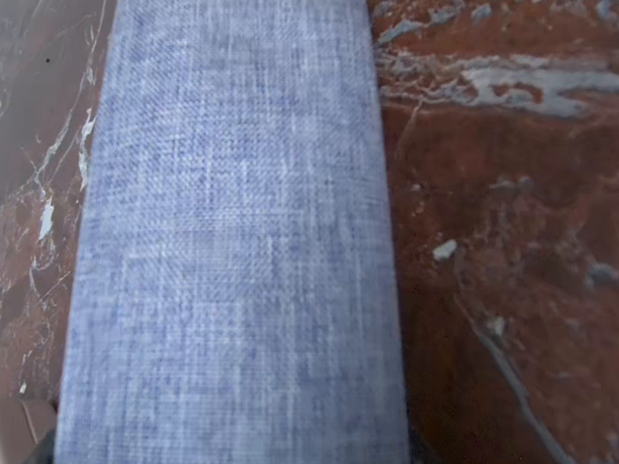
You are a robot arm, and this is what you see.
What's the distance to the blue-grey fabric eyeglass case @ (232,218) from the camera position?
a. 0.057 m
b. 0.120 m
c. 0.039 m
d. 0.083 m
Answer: d. 0.083 m
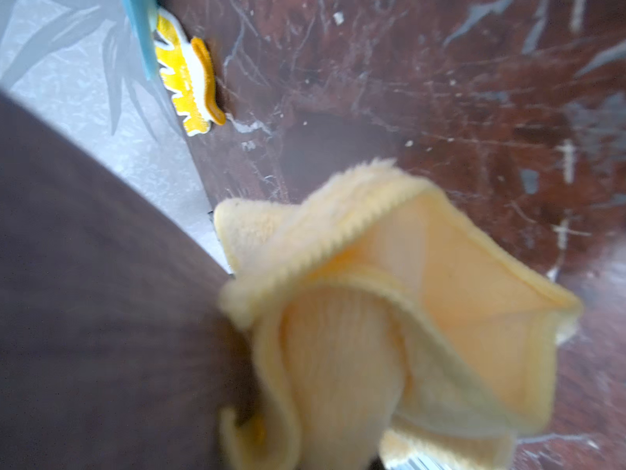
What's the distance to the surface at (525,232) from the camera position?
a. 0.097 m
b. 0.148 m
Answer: a. 0.097 m
